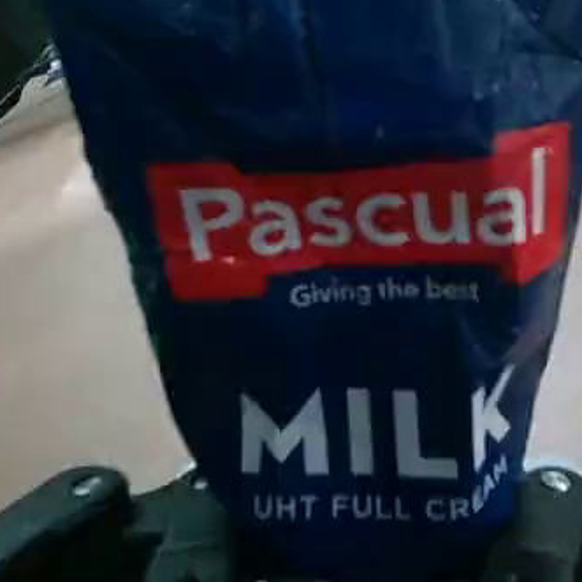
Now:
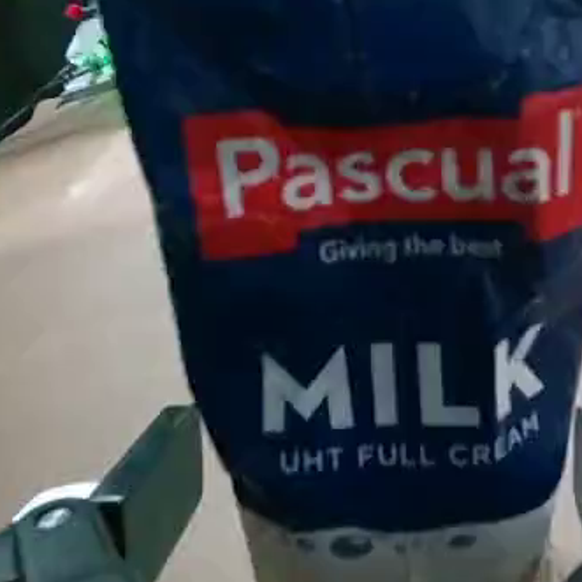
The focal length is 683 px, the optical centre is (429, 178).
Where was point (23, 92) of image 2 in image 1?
[9, 75]
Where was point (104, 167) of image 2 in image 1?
hidden
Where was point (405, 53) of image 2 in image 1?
moved
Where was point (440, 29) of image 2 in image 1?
moved
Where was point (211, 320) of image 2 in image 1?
on the gripper
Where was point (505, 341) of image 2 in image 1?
moved
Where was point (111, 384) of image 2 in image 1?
[115, 414]
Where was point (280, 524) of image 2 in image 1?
moved
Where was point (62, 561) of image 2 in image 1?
on the gripper
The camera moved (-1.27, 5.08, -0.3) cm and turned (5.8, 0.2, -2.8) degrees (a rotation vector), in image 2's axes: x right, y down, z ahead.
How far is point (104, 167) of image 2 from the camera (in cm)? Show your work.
Same point in image 1: hidden, so can't triangulate
Depth by eye ≈ 76.1 cm
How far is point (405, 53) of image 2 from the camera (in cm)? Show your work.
Same point in image 1: it moved, so can't triangulate
Depth by eye ≈ 8.3 cm
